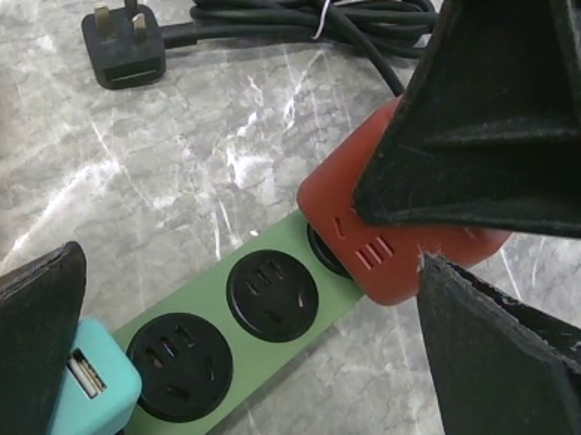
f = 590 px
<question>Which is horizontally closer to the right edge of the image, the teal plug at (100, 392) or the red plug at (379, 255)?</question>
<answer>the red plug</answer>
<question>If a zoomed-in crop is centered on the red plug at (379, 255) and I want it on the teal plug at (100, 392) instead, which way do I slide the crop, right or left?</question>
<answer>left</answer>
